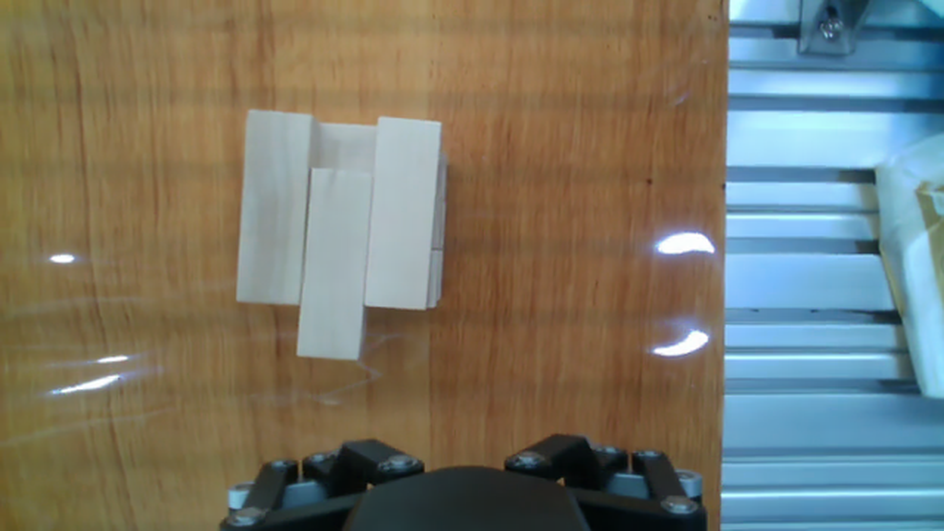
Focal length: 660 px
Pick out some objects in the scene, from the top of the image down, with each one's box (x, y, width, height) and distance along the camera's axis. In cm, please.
- light wooden block: [236, 111, 83, 193]; 25.9 cm
- light wooden block: [366, 118, 75, 192]; 26.0 cm
- light wooden block: [317, 124, 59, 50]; 27.2 cm
- light wooden block: [298, 170, 74, 190]; 26.2 cm
- light wooden block: [428, 251, 16, 57]; 29.8 cm

